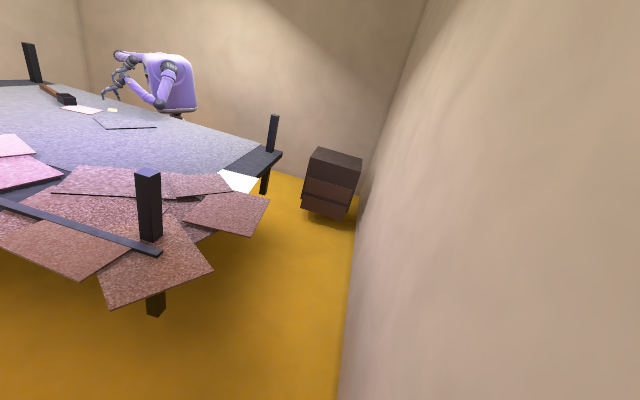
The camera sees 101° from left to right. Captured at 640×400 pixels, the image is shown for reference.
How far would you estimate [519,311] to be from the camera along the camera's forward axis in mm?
405

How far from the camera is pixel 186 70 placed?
2318 mm

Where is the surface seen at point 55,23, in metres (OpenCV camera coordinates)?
(-3.069, -2.048, 3.106)

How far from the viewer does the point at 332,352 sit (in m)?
1.621

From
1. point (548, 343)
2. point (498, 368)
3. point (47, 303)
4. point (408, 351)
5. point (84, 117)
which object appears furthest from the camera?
point (84, 117)

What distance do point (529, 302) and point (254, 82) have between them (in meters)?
3.488

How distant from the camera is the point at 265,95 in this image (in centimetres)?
333.2

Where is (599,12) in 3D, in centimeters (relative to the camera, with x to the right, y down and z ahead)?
(44.6, -29.9, 42.7)

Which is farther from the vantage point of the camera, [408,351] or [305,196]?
[305,196]

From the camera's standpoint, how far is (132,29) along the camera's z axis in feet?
10.746

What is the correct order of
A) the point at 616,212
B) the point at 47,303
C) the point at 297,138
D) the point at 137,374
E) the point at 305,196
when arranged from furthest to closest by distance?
the point at 297,138, the point at 305,196, the point at 47,303, the point at 137,374, the point at 616,212

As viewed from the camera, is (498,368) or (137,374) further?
(137,374)

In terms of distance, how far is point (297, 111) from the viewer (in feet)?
10.981

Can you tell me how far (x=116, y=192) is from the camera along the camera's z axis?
1.200 metres

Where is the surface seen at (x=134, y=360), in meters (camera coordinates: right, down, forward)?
(-0.925, 0.800, 1.335)

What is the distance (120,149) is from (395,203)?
1.638m

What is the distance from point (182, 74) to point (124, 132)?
81.4cm

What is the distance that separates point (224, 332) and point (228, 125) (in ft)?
9.084

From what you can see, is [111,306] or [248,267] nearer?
[111,306]

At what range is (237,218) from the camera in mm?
1242

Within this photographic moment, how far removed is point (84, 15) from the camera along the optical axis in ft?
10.842

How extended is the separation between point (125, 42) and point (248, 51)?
1628mm

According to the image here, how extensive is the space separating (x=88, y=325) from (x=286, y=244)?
4.523 ft
